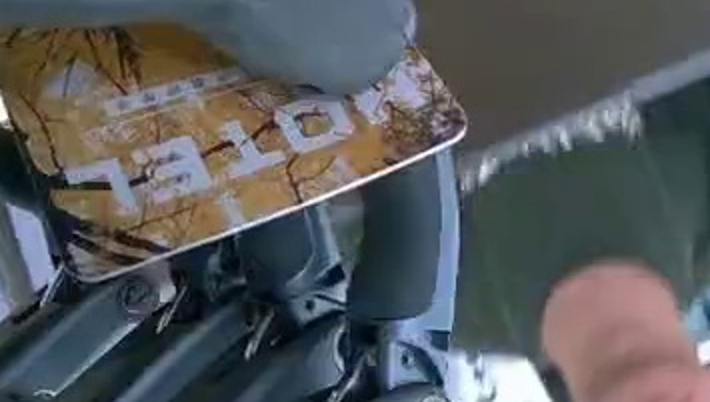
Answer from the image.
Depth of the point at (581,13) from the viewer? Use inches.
14.6 in
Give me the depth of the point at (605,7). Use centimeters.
36.8 cm
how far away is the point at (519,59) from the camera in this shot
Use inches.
14.7 in
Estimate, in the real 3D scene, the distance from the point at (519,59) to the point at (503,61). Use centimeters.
0.7 cm
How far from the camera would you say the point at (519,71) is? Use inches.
14.7 in
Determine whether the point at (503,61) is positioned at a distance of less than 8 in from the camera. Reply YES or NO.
NO
